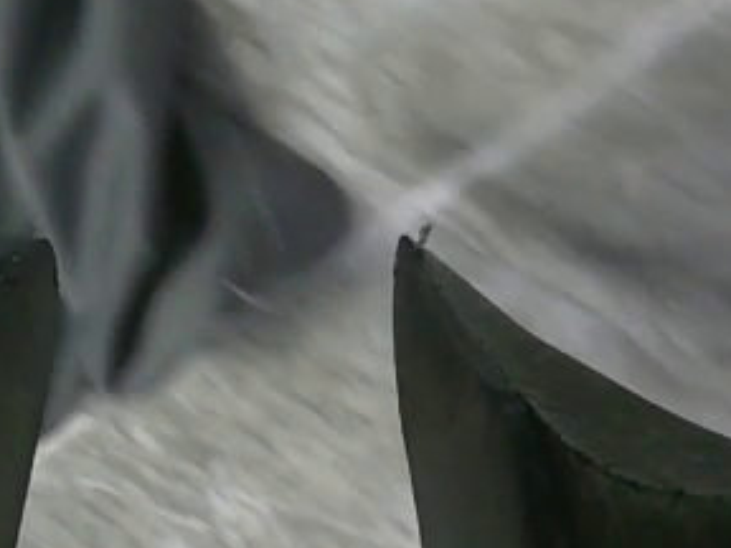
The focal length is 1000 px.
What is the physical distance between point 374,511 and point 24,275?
0.381ft

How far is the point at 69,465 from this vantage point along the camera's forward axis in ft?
0.912

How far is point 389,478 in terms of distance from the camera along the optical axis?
8.44 inches

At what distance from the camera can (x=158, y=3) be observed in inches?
7.00

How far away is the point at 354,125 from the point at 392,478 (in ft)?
0.257

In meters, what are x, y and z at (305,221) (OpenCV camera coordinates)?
(-0.012, -0.010, 0.191)

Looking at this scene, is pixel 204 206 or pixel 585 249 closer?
pixel 585 249

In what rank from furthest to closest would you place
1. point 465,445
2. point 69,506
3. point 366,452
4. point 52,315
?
point 69,506
point 366,452
point 52,315
point 465,445

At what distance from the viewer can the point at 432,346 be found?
0.117 metres

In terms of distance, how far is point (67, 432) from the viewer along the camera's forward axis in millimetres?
270

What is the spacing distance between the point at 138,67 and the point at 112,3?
13mm

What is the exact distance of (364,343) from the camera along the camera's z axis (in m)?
0.200

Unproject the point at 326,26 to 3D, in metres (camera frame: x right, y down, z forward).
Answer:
(-0.007, -0.042, 0.167)

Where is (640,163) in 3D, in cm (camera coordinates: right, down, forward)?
(4.1, -1.7, 15.3)

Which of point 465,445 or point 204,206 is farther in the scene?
point 204,206

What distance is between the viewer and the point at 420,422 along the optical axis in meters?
0.128

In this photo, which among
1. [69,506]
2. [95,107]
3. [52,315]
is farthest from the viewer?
[69,506]

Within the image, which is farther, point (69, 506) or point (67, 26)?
point (69, 506)

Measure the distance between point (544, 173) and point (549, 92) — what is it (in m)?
0.014

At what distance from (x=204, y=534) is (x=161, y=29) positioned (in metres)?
0.137

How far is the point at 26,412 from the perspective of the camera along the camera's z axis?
0.130 meters

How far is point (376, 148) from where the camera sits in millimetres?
175

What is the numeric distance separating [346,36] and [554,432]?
0.327 feet
